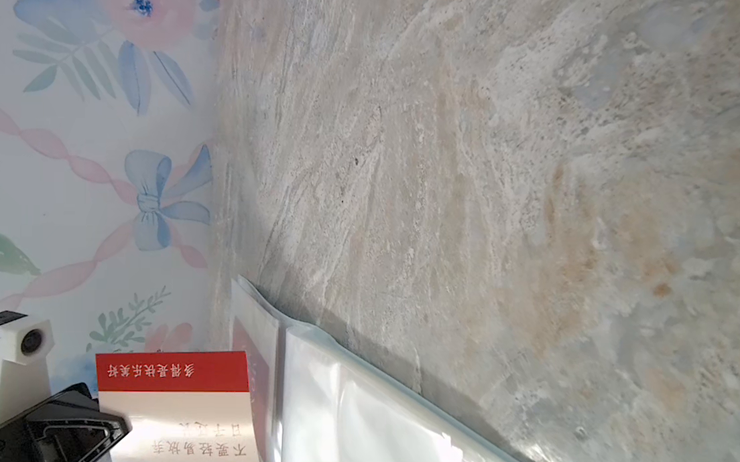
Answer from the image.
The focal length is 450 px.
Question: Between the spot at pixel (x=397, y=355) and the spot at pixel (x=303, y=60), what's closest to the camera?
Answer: The spot at pixel (x=397, y=355).

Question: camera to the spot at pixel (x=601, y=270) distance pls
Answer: 16.1 cm.

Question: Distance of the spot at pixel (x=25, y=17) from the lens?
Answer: 59.6 cm.

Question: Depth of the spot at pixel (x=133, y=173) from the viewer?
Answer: 68.6 cm.

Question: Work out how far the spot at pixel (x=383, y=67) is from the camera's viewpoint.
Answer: 28.9 cm.

